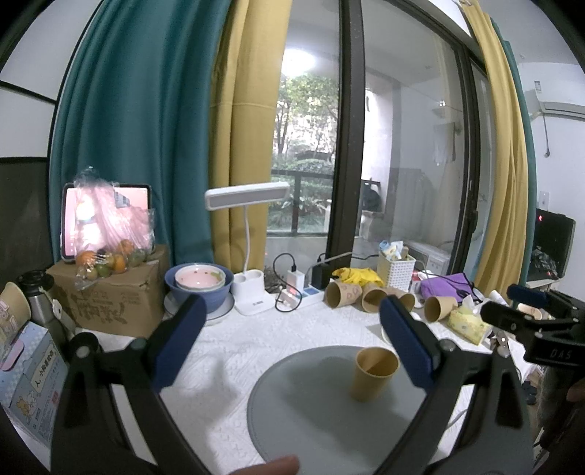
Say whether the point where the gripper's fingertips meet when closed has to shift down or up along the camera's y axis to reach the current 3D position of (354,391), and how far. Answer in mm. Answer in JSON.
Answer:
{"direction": "down", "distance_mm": 207}

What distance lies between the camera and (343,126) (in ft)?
2.13

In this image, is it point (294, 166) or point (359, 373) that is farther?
point (294, 166)

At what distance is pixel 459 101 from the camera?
819mm

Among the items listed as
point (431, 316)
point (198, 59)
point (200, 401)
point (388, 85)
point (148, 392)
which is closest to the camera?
point (148, 392)

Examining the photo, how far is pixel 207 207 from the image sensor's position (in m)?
0.37

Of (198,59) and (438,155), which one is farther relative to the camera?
(438,155)

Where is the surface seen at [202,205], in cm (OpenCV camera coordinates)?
(-20.6, -7.3, 49.0)

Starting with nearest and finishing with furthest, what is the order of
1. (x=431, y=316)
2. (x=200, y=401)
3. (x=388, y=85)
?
(x=200, y=401) < (x=431, y=316) < (x=388, y=85)

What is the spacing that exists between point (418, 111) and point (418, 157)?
0.20 m

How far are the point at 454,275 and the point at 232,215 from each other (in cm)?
76.2

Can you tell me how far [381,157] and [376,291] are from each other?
466mm

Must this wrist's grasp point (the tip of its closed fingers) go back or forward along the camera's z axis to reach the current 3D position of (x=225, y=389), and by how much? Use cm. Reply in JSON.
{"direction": "forward", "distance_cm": 15.9}

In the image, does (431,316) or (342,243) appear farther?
(342,243)

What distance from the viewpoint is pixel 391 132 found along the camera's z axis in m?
0.71

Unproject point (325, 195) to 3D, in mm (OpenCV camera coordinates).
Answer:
(117, -140, 744)

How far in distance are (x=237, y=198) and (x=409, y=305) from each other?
0.51 m

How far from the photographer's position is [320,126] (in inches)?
26.28

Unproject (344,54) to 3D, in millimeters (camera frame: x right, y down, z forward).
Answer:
(191, -645, 585)

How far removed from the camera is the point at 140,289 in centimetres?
32.4

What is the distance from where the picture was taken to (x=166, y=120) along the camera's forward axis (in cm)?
43.6

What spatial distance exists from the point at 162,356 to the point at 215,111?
0.48 metres

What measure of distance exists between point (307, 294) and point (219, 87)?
554 mm

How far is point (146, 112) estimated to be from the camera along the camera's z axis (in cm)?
39.6

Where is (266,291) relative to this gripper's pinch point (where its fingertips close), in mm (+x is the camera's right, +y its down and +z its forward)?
(-68, 117, 476)

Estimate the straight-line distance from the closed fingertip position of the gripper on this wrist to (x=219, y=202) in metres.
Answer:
0.29

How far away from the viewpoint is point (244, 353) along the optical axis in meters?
0.38
